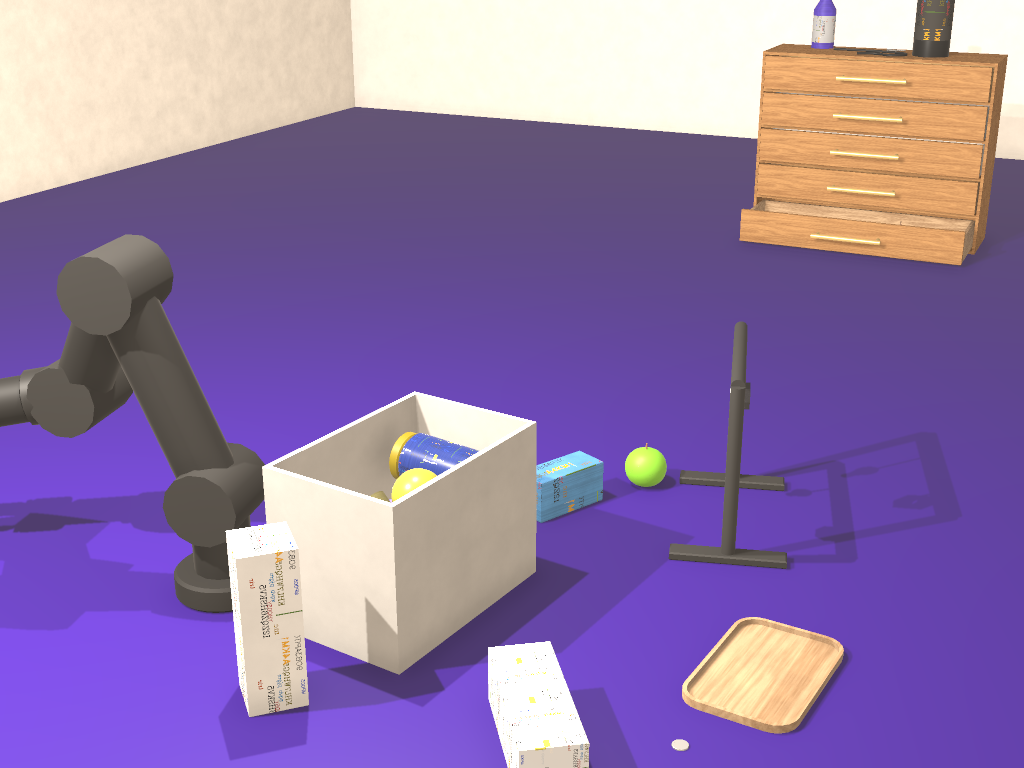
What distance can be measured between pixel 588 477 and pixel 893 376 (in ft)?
2.686

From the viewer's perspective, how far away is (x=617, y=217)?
3.685 m

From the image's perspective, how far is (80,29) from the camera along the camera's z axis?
4.059 meters

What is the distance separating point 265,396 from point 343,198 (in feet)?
5.266

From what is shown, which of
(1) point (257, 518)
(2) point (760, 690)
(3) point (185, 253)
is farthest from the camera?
(3) point (185, 253)

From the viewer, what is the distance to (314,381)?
8.161 ft

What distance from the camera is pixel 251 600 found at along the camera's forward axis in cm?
144.1

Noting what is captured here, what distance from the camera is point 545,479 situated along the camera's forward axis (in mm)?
1927

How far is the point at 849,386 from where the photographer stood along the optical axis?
2.454 metres

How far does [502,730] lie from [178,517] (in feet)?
1.709

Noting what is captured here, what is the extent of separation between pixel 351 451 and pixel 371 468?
0.055 meters

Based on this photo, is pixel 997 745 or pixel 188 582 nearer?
pixel 997 745

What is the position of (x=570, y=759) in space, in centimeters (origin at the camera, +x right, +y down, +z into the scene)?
(5.9, 37.8, 133.4)

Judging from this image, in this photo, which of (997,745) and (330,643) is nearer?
(997,745)

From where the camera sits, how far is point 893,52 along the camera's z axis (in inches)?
130.92

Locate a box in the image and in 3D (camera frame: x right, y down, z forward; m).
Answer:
(534, 708), at (0.024, 0.339, 1.386)

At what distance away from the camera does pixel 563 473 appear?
194.6cm

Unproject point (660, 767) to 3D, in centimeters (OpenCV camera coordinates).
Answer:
(15.7, 40.6, 140.4)
